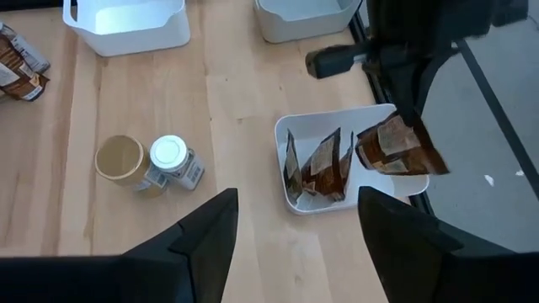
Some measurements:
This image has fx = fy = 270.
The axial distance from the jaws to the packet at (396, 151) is eighteen centimetres.
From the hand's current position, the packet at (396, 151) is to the right.
